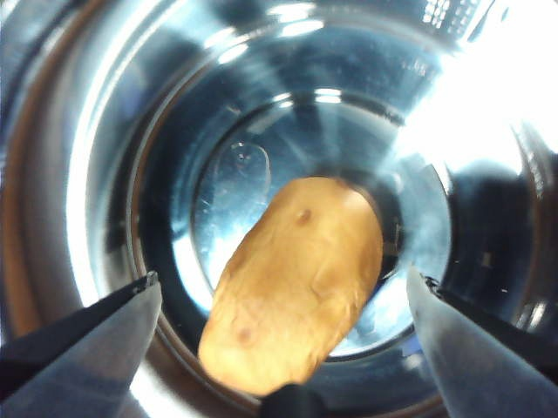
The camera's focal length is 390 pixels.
In camera coordinates, the surface at (173,100) has a depth of 18.0 centimetres.
As for the surface at (215,153) and the brown potato at (296,279), the farther away is the surface at (215,153).
From the lens, the surface at (266,262) is about 13.8 centimetres away.
Going straight from the brown potato at (296,279) to the surface at (307,69) covers 9.9 centimetres.
By my estimate, the surface at (307,69) is 17.9 centimetres from the camera.
Between the surface at (523,42) and the surface at (312,133), the one more in the foreground is the surface at (523,42).
The distance from the camera to the surface at (513,38) is 13.0 centimetres.
